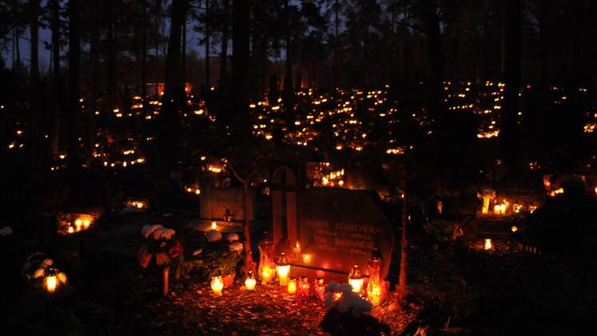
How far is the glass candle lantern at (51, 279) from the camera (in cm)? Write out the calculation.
Edge pixels: (57, 270), (46, 291)
True span: about 34.0 cm
Span in the image = sqrt((57 - 46)^2 + (291 - 270)^2) = 24 px
Focal length: about 510 px
Depth = focal length * true span / span in the image = 510 * 34.0 / 24 = 722.5 cm
